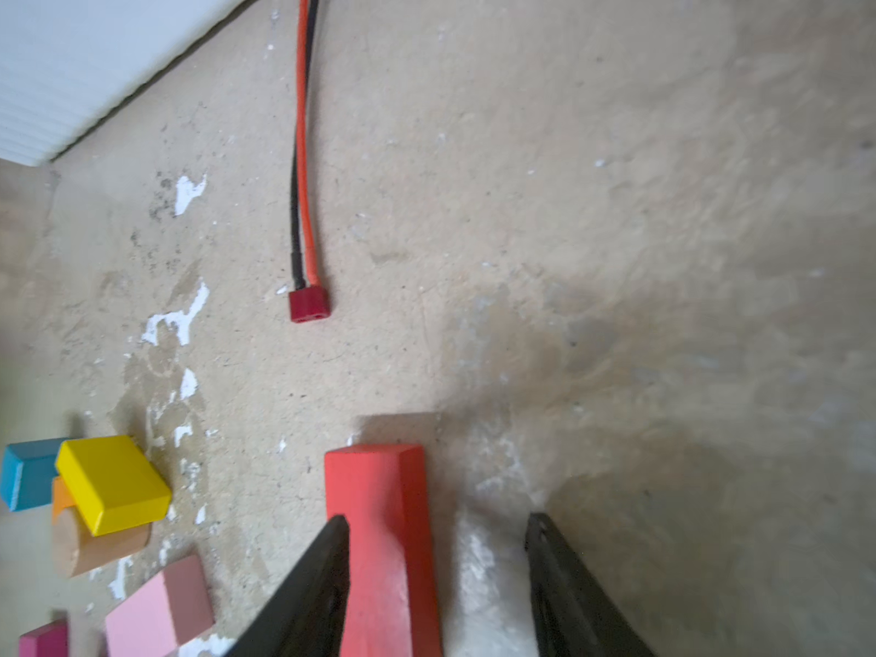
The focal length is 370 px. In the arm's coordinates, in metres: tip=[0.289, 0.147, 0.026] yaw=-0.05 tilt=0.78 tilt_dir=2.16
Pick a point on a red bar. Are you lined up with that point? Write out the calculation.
Red bar: at (379, 512)
Going straight down, the gripper lands at: (463, 516)
Gap right in the image ≈ -0.019 m
Gap up in the image ≈ 0.002 m
Image right, in the arm's axes = (cos(yaw), sin(yaw)) = (cos(-0.05), sin(-0.05)) = (0.999, -0.050)
Image up, in the arm's axes = (-sin(yaw), cos(yaw)) = (0.050, 0.999)
Move = gap right × image right + gap up × image up = -0.019 × (0.999, -0.050) + 0.002 × (0.050, 0.999) = (-0.019, 0.003) m
Target = tip + move = (0.289, 0.147) + (-0.019, 0.003) = (0.270, 0.150) m
Distance to move = √((-0.019)² + 0.003²) = 0.019 m
Lined up (within 0.02 m)? 0.019 < 0.02, so yes
